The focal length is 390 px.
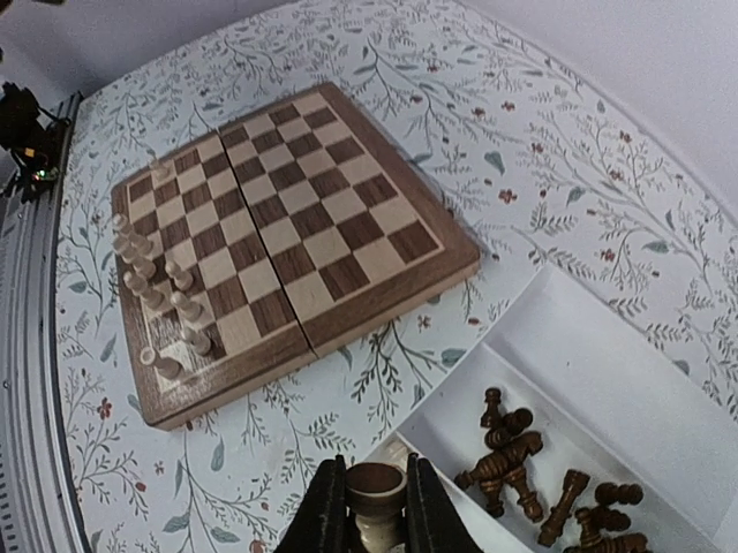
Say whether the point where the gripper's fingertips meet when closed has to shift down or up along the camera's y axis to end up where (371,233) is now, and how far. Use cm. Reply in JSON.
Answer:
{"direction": "up", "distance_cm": 8.4}

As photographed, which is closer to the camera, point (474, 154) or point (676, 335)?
point (676, 335)

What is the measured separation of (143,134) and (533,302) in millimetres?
525

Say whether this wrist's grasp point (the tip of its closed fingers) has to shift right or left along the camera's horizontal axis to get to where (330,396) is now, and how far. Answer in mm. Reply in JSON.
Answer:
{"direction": "left", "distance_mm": 30}

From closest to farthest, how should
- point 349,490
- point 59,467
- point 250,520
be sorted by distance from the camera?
1. point 349,490
2. point 250,520
3. point 59,467

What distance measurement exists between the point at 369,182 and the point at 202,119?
0.923ft

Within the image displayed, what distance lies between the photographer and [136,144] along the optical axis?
45.3cm

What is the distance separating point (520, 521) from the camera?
0.694 ft

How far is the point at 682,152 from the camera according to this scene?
35.5 centimetres

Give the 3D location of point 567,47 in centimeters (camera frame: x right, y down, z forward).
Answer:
(27.8, -31.9, 44.4)

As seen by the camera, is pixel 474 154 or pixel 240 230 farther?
pixel 474 154

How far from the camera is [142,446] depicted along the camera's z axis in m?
0.261

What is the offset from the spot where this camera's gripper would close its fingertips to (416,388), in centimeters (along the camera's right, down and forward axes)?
(3.1, 2.9, 17.6)

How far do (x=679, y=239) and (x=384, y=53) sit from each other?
0.434 m

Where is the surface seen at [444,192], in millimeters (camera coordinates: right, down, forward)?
(68, -74, 352)

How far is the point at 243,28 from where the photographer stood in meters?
0.596

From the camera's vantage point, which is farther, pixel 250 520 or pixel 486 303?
pixel 486 303

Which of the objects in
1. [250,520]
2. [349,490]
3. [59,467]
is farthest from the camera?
[59,467]

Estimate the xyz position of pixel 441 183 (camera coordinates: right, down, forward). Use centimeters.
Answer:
(6.6, -8.4, 35.8)

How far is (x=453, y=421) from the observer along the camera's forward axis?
252 millimetres

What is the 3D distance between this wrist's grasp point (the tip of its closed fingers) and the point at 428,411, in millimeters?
174

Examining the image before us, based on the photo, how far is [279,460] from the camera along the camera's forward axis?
0.826 feet

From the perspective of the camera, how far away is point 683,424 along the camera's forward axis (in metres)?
0.221

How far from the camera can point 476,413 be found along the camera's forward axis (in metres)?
0.253

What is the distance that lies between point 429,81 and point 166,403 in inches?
17.51

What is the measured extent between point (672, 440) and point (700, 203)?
0.263 m

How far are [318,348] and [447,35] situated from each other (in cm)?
49.3
